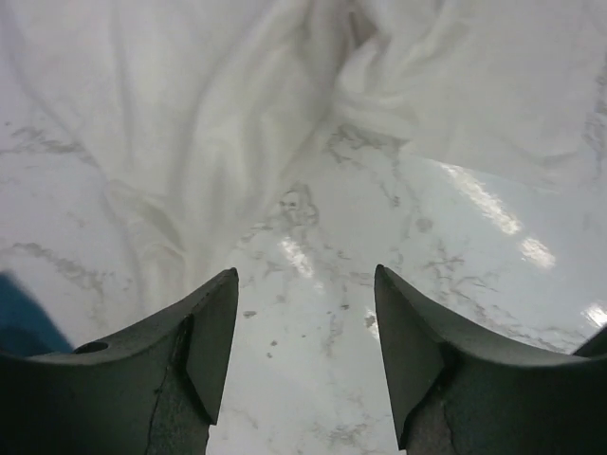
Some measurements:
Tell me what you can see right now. A rumpled white cloth lies on a shiny, marble-patterned surface, with my two black gripper fingers in front and part of a blue object at the lower left.
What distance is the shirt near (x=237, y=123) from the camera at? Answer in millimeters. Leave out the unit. 301
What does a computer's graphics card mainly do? It mainly produces the images shown on the computer's display.
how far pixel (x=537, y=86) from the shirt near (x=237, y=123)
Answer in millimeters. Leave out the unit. 235
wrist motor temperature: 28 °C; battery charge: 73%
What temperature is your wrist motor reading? My wrist motor is reading 28 °C.
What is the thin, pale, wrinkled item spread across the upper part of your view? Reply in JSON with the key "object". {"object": "cloth"}
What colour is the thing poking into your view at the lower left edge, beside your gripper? Blue
